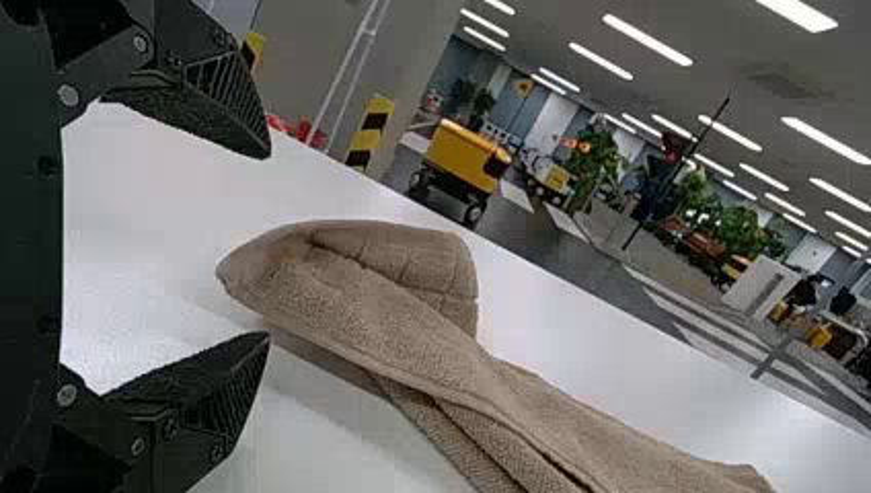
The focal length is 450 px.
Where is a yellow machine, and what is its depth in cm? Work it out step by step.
Location: (467, 163)
Edge pixels: (425, 155), (493, 190)
Span in the image = √((493 − 425)² + (190 − 155)²) = 76 px
Actual span ≈ 68.9 cm
Distance from the camera = focal length × actual span / span in the image = 450 × 68.9 / 76 = 408.0 cm
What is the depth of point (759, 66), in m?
4.605
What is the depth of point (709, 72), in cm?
548.8
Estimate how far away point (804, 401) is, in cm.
423.1
